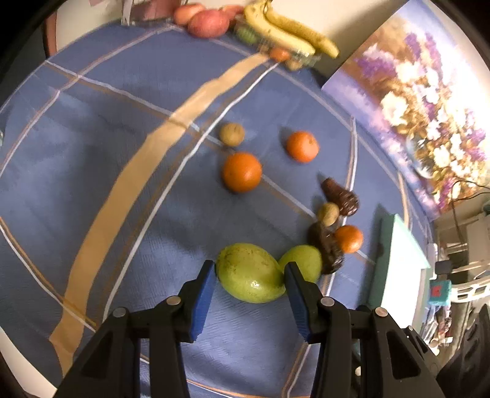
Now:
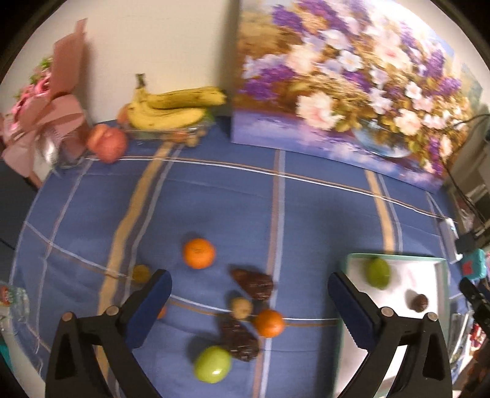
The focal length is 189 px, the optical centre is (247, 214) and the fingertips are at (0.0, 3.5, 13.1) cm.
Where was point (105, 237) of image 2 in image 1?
[194, 82]
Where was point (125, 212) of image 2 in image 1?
[219, 76]
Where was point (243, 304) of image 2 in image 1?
[335, 211]
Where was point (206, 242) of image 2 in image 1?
[315, 140]
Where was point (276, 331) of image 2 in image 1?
[354, 248]
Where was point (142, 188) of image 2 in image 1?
[240, 70]
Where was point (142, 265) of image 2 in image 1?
[239, 125]
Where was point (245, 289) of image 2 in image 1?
[331, 199]
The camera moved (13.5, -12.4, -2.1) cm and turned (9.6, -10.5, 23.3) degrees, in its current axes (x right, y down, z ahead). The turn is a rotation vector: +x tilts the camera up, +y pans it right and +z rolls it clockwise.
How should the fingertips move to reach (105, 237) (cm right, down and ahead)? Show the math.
In image 1: (194, 82)
Lens distortion: too large to triangulate
Depth by eye: about 24.0 cm
Right of the camera: about -23.0 cm
Down from the camera: about 3.6 cm
Offset = (right, down, depth) - fingertips = (-23.0, 3.6, 24.0) - (0.0, 3.5, 13.1) = (-23.0, 0.1, 10.9) cm
Would the fingertips close on that exact spot? no
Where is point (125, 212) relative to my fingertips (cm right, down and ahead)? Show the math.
In image 1: (219, 76)
Lens distortion: too large to triangulate
Depth by eye: about 26.4 cm
Right of the camera: about -20.1 cm
Down from the camera: about -0.4 cm
Offset = (right, down, depth) - fingertips = (-20.1, -0.4, 26.4) - (0.0, 3.5, 13.1) = (-20.1, -3.9, 13.3) cm
Would the fingertips close on that exact spot? no
